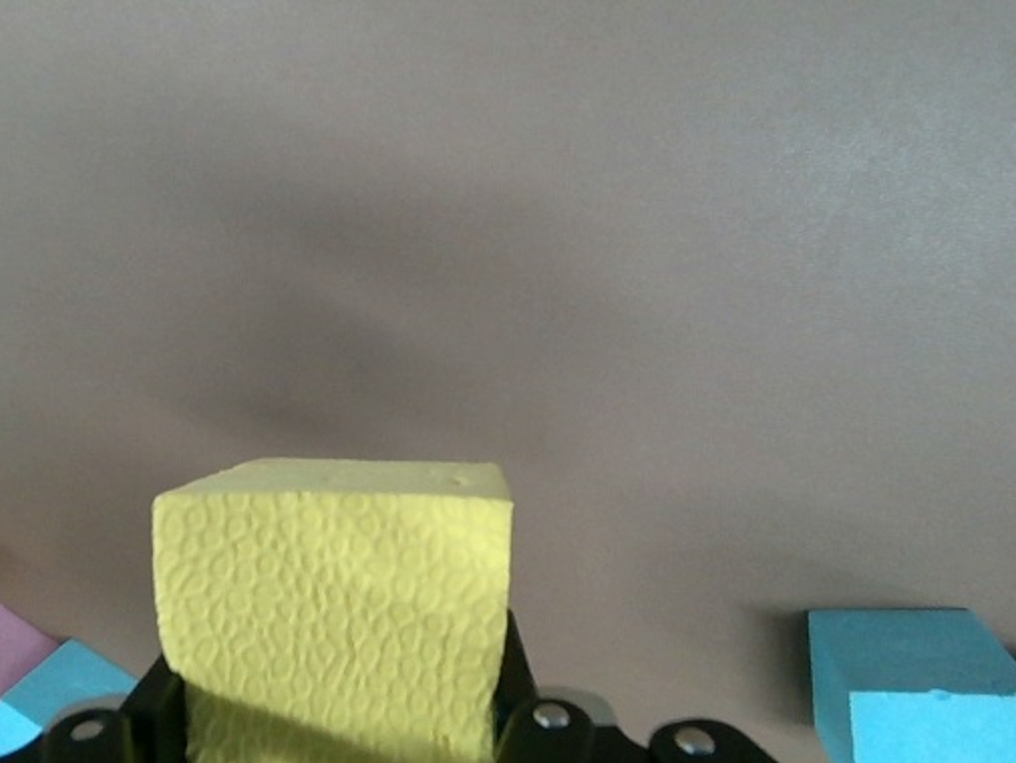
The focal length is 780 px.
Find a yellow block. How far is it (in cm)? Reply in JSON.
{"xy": [330, 594], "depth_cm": 12.1}
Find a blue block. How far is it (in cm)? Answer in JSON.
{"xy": [77, 675], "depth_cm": 42.1}
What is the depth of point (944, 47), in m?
0.280
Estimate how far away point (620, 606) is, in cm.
35.5
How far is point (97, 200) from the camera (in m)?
0.379
